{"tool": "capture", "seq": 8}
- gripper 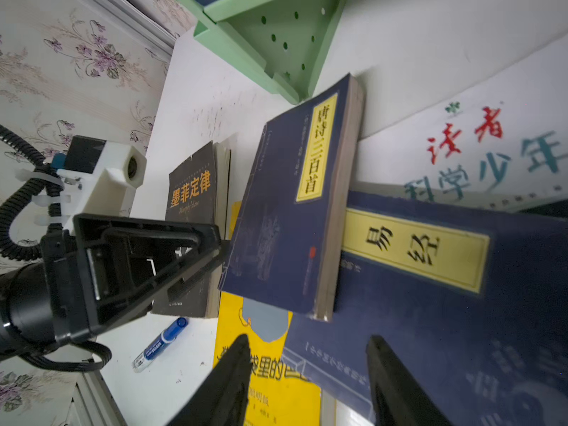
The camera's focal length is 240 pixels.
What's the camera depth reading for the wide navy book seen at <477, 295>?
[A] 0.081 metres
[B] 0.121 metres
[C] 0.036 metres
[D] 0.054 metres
[B]
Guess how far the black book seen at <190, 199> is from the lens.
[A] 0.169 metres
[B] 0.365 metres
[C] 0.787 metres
[B]
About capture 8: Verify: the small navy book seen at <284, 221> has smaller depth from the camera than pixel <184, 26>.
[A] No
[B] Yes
[B]
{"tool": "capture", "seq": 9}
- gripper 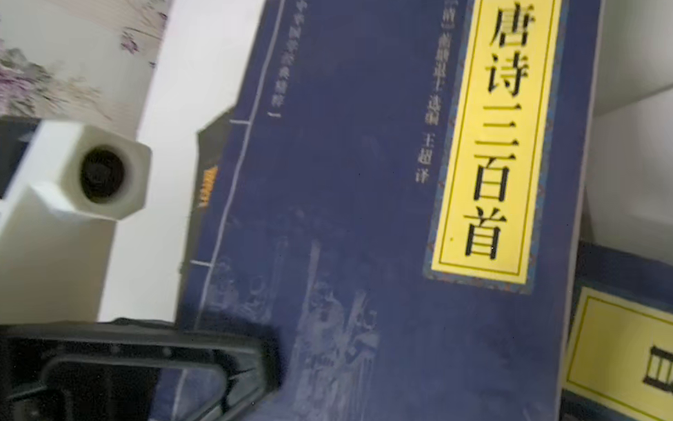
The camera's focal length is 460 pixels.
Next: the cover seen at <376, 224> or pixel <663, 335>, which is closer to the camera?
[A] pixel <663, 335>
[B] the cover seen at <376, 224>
[A]
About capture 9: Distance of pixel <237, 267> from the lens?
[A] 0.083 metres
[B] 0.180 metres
[B]
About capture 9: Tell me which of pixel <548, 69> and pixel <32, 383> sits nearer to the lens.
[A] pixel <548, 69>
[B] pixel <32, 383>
[A]
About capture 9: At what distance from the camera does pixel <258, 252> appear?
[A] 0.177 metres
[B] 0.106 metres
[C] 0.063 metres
[A]
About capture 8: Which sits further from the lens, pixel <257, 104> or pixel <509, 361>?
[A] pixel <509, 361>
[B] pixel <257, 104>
[B]
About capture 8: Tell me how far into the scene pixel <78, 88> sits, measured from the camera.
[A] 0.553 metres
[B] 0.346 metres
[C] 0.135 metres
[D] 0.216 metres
[A]
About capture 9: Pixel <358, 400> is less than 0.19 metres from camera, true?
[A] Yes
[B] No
[A]
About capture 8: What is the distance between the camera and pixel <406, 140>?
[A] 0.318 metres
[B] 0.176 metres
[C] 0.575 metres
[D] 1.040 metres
[B]
